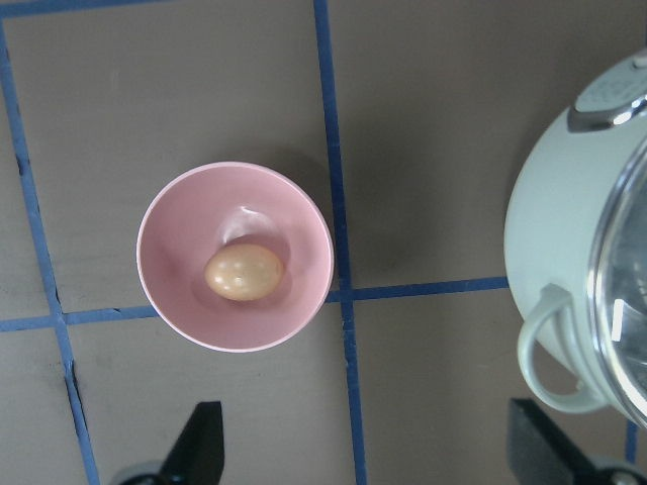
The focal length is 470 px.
viewer distance to the spot at (60, 144) = 0.359m
the spot at (120, 57) depth estimate = 0.345m
line length the spot at (275, 458) to the spot at (339, 403) = 0.078m
the spot at (302, 430) camera distance = 0.409m
